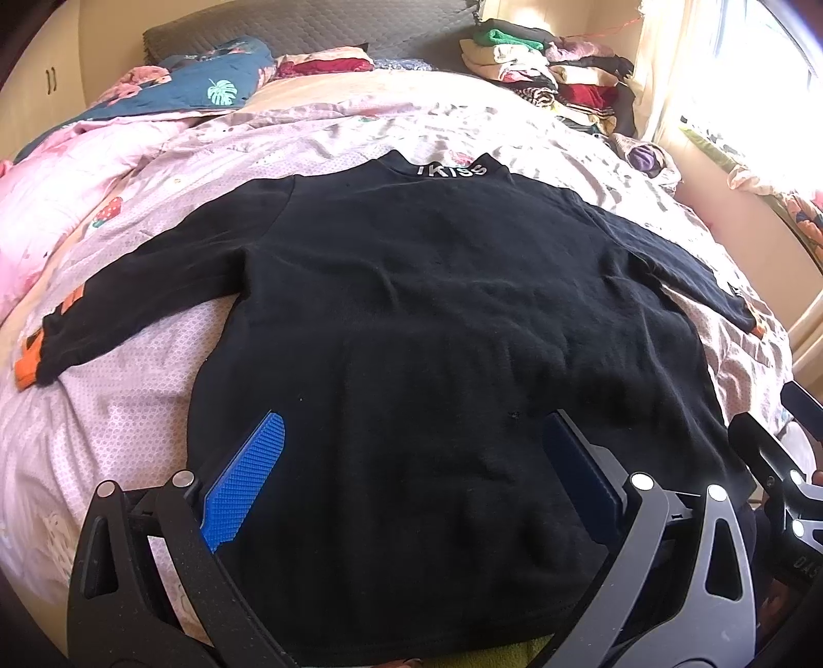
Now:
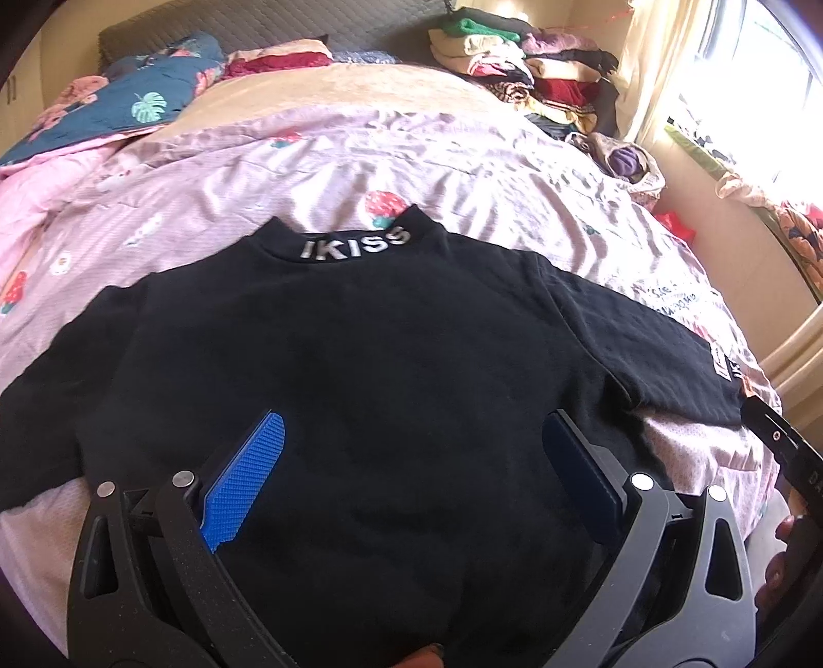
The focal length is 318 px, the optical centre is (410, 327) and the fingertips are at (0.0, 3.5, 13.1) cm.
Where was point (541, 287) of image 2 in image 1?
[577, 205]
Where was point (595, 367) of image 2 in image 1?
[620, 248]
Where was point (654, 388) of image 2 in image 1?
[666, 268]
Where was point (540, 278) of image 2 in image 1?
[576, 202]
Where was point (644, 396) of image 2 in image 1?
[659, 267]
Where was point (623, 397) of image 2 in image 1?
[643, 263]
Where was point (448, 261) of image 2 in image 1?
[513, 186]
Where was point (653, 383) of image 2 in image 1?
[664, 266]
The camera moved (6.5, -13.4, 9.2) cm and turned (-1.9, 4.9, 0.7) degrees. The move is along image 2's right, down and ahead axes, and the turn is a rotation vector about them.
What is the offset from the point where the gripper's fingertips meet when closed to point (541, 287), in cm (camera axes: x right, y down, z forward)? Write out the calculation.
In image 1: (577, 205)
Lens distortion: too large to triangulate
Depth ≈ 26.1 cm
Right of the camera ≈ 11.5 cm
Down from the camera ≈ -3.5 cm
Offset = (right, down, depth) - fingertips = (11.5, -3.5, 26.1) - (0.0, 3.5, 13.1) = (11.5, -7.0, 13.0) cm
Would the fingertips close on that exact spot? no
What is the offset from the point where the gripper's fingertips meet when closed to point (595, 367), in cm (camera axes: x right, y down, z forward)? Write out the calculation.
In image 1: (620, 248)
Lens distortion: too large to triangulate
Depth ≈ 21.9 cm
Right of the camera ≈ 14.6 cm
Down from the camera ≈ 3.1 cm
Offset = (right, down, depth) - fingertips = (14.6, 3.1, 21.9) - (0.0, 3.5, 13.1) = (14.6, -0.4, 8.8) cm
Would the fingertips close on that exact spot? no
